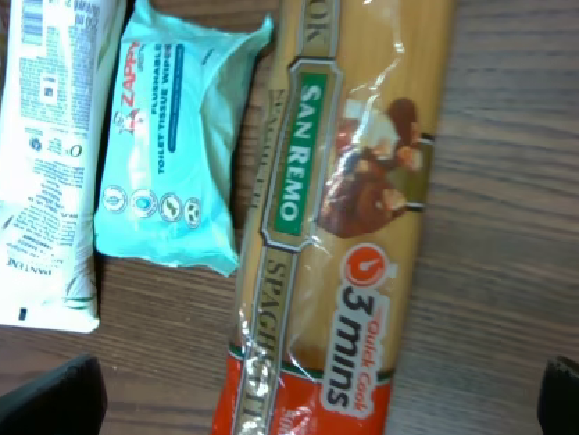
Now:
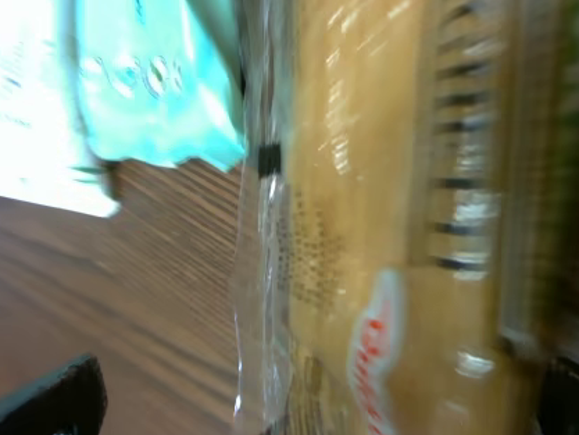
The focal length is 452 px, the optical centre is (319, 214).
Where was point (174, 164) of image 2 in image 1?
[179, 266]
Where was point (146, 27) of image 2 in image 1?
[165, 177]
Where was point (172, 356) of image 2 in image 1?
[198, 419]
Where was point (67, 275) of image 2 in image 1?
hidden
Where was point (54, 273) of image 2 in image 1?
hidden
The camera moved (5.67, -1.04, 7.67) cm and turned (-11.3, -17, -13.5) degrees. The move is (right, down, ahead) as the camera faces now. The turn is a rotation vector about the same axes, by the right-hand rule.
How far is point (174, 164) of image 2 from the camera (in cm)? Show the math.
Same point in image 1: (179, 266)
Lens distortion: small
Without the rotation = (179, 266) rotated by (11.3, 17, 13.5) degrees = (319, 159)
Shift in x = 319 − 174 = 145 px
Pixels from centre = 319 − 319 = 0 px
Depth = (focal length × move right − pixels from centre × move ahead) ÷ shift = (452 × 5.67 − 0 × 7.67) ÷ 145 = (2562.84 − 0) ÷ 145 = 2562.84 ÷ 145 = 17.7 cm
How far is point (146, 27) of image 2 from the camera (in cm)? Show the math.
Same point in image 1: (165, 177)
Lens distortion: small
Without the rotation = (165, 177) rotated by (11.3, 17, 13.5) degrees = (324, 70)
Shift in x = 324 − 146 = 178 px
Pixels from centre = 324 − 319 = 5 px
Depth = (focal length × move right − pixels from centre × move ahead) ÷ shift = (452 × 5.67 − 5 × 7.67) ÷ 178 = (2562.84 − 38.35) ÷ 178 = 2524.49 ÷ 178 = 14.2 cm
